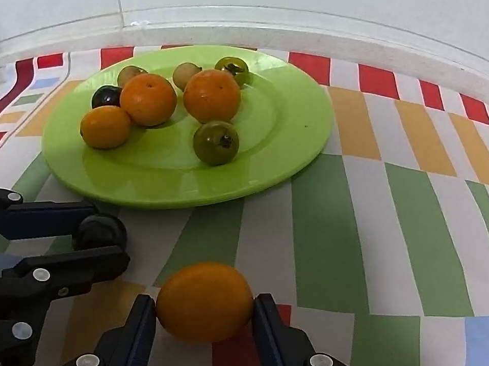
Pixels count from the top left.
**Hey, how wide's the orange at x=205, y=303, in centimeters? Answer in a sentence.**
The width across the orange at x=205, y=303 works out to 4cm.

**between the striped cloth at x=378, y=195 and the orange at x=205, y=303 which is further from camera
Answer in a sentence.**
Of the striped cloth at x=378, y=195 and the orange at x=205, y=303, the camera is farther from the striped cloth.

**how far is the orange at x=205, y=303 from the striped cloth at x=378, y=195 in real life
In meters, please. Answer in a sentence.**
A string stretched from the striped cloth at x=378, y=195 to the orange at x=205, y=303 would measure 0.14m.

